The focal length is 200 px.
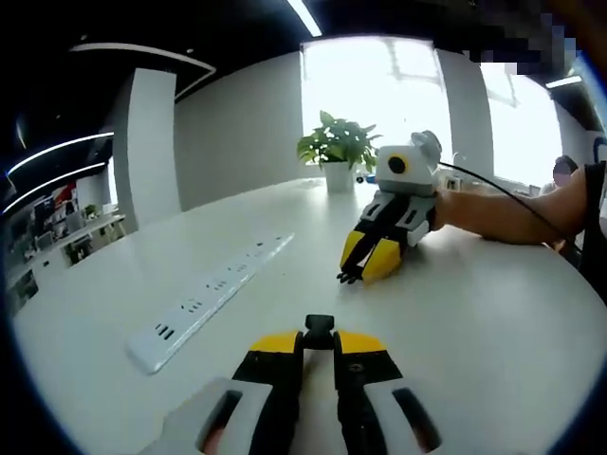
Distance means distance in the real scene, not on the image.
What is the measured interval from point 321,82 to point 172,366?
2.727 metres

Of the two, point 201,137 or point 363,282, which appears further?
point 201,137

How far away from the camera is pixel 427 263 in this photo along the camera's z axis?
227 mm

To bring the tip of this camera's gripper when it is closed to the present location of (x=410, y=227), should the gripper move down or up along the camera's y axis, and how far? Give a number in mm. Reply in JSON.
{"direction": "up", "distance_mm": 62}

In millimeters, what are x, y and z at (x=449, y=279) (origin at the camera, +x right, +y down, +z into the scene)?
(154, 45, 187)

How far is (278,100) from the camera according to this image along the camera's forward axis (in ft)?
6.654

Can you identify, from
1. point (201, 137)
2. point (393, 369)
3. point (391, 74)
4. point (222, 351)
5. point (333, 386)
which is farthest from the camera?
point (201, 137)

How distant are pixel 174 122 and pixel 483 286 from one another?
3.986 metres

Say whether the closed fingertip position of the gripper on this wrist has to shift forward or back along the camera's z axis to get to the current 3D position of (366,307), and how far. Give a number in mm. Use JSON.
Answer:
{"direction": "forward", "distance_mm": 41}

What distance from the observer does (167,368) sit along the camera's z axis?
3.78 inches

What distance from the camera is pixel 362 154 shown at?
774 mm

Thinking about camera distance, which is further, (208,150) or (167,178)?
(208,150)

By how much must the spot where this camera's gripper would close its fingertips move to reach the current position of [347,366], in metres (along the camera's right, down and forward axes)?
(0.016, 0.000, -0.057)

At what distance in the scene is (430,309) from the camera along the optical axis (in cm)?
15.0

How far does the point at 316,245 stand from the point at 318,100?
2417 millimetres

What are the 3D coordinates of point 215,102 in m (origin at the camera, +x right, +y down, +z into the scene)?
(-1.413, -1.980, 2.167)

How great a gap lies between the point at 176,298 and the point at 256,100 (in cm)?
270.3

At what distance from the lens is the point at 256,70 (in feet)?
6.232

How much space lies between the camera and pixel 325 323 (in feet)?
0.426

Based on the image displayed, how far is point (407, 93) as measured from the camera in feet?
5.492

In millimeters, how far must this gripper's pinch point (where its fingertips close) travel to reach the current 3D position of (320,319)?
14

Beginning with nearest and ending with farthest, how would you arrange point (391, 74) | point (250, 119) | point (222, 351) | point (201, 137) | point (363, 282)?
point (222, 351) → point (363, 282) → point (391, 74) → point (250, 119) → point (201, 137)

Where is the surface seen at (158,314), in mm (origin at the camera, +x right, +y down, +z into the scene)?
(-159, 78, 151)

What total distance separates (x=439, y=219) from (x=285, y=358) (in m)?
0.267

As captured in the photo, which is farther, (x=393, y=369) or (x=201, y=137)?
(x=201, y=137)

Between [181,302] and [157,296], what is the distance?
0.152ft

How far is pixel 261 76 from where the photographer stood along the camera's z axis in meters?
1.925
